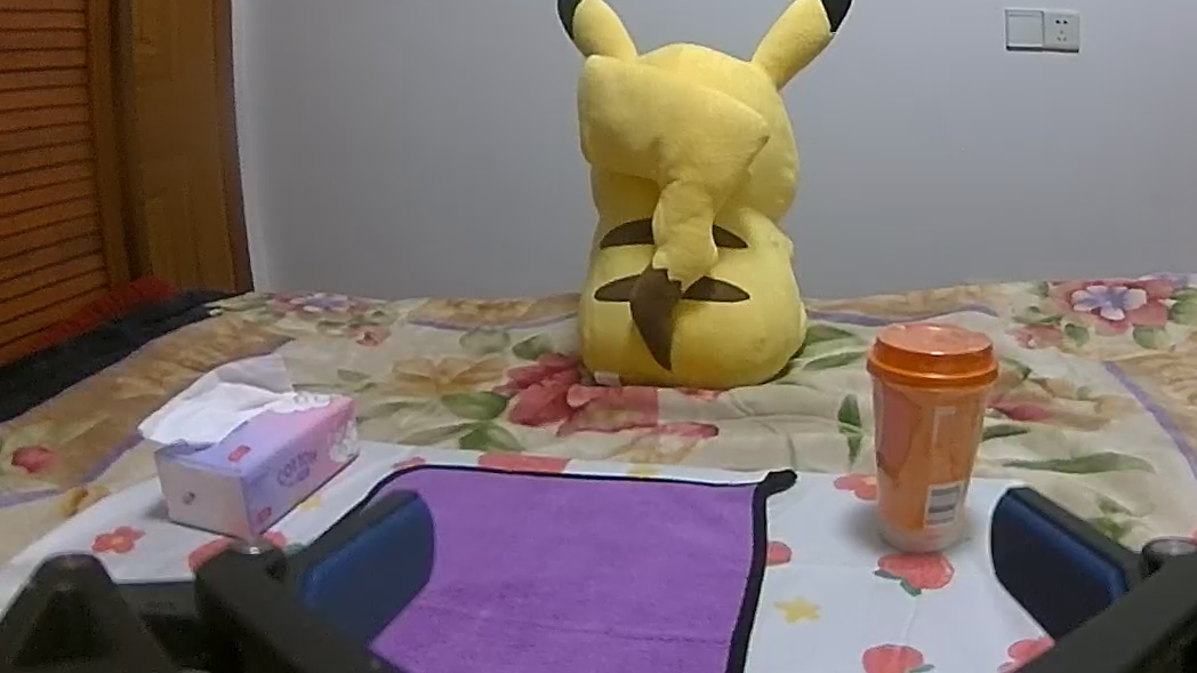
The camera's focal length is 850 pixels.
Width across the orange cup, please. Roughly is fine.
I'd say 0.06 m.
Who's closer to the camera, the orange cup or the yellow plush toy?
The orange cup sits closer.
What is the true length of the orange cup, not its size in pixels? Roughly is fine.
Approximately 0.14 m.
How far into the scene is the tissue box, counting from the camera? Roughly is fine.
The tissue box sits about 0.49 m away.
